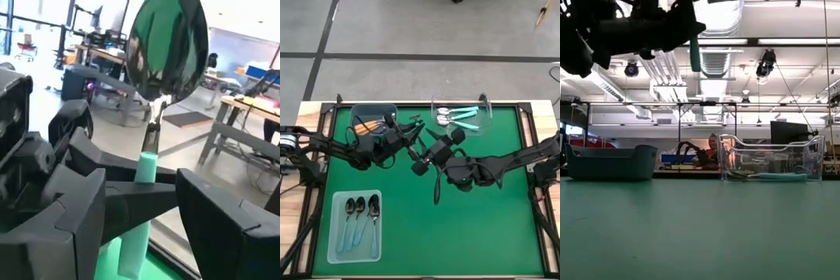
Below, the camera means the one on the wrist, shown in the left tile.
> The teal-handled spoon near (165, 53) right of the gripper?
yes
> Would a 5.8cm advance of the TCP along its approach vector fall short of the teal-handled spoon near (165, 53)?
no
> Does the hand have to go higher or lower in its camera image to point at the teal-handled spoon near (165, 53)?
up
